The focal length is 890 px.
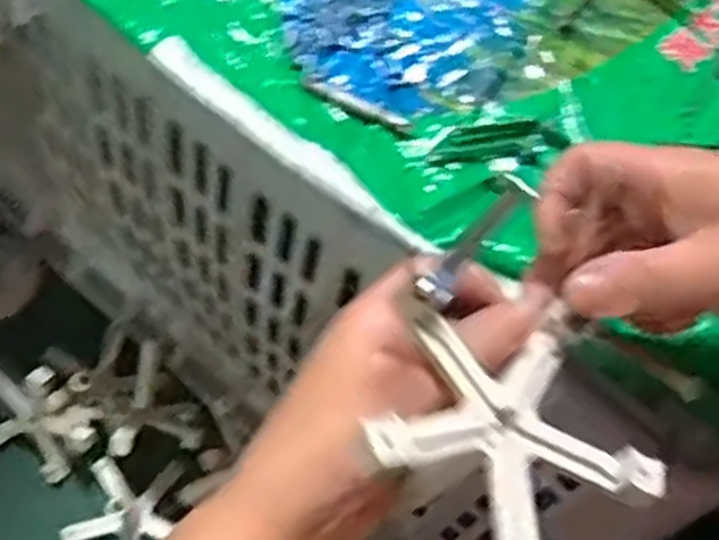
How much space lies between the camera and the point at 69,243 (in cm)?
82.8

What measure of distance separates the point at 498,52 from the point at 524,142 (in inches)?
2.20

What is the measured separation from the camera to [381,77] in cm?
47.4

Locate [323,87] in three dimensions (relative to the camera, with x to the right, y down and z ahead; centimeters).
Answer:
(-1.9, -9.4, 46.3)

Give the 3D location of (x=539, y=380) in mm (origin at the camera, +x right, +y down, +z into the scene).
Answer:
(64, 40, 320)

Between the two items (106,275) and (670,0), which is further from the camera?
(106,275)

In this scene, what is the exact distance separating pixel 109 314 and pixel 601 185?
586 mm

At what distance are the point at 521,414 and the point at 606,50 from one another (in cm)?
26.5

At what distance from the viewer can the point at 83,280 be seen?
0.82 m

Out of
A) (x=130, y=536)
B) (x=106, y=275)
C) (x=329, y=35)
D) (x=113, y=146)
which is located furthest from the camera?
(x=106, y=275)

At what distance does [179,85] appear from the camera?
45.2 centimetres

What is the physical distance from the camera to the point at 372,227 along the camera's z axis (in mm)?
424

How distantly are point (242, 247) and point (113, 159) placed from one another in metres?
0.12

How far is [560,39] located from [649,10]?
0.06m

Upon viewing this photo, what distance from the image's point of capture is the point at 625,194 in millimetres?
325

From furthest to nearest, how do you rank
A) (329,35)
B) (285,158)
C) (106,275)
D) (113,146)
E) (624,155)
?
(106,275) > (113,146) > (329,35) > (285,158) > (624,155)

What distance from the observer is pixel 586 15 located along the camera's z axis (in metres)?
0.49

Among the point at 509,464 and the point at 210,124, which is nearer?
the point at 509,464

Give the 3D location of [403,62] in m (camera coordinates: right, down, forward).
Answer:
(0.023, -0.110, 0.475)

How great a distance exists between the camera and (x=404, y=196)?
1.444 ft

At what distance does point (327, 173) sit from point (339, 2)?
0.386ft

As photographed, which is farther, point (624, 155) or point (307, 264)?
point (307, 264)

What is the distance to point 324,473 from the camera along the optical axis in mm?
303
